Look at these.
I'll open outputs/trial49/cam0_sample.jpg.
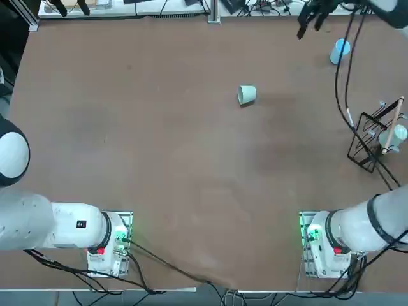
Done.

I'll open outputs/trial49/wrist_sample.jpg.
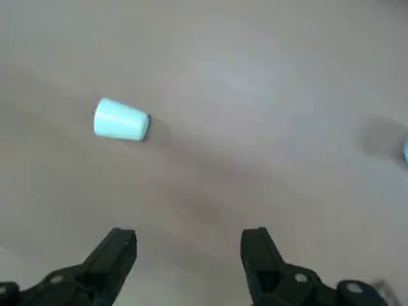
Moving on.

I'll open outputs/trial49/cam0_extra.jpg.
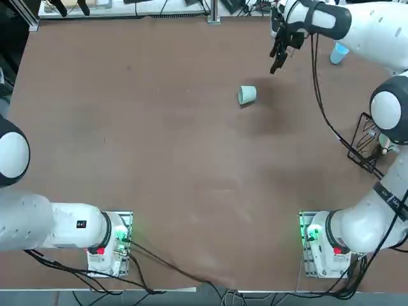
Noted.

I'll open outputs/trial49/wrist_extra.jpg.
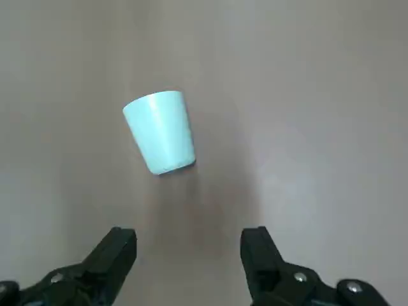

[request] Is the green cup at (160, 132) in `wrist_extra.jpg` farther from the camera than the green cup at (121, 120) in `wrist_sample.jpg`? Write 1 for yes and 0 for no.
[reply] 0
